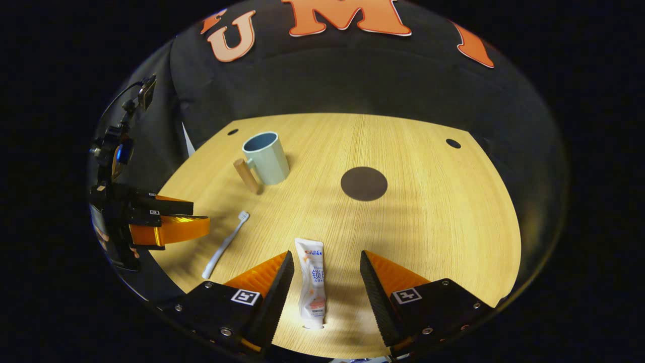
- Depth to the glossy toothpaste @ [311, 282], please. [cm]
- Estimated at 18.0 cm.
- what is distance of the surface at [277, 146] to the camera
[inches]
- Roughly 11.6 in from the viewpoint.
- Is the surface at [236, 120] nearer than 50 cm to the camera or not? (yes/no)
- no
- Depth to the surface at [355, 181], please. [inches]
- The surface at [355, 181] sits about 12.4 in away.
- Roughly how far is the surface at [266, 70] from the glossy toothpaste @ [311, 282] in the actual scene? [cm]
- 72.2 cm
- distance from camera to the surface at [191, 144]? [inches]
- Somewhere near 30.7 in.
